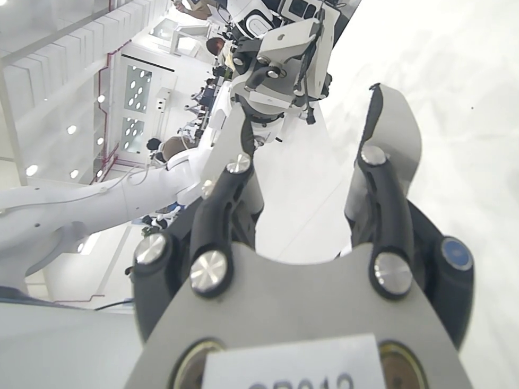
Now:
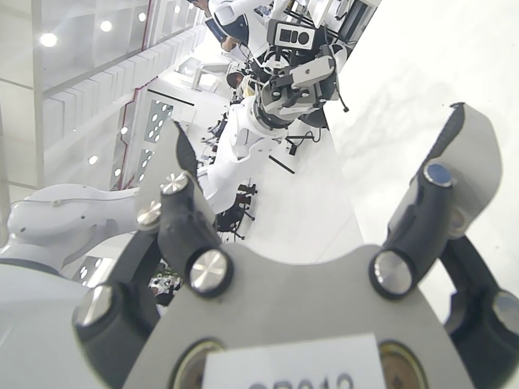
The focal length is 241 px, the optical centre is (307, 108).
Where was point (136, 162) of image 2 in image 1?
[118, 130]
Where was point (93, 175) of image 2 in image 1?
[74, 145]
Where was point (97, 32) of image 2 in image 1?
out of view
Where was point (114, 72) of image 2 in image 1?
[81, 36]
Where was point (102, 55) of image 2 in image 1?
[63, 16]
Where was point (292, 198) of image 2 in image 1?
[280, 165]
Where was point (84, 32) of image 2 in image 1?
out of view
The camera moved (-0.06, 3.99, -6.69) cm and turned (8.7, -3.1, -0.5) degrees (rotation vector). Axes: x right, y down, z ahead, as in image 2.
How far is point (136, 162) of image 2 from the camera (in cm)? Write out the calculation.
Same point in image 1: (118, 130)
Lens distortion: too large to triangulate
Depth by eye ≈ 506.5 cm
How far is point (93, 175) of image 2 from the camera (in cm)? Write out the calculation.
Same point in image 1: (74, 145)
Lens distortion: too large to triangulate
Depth by eye ≈ 455.4 cm
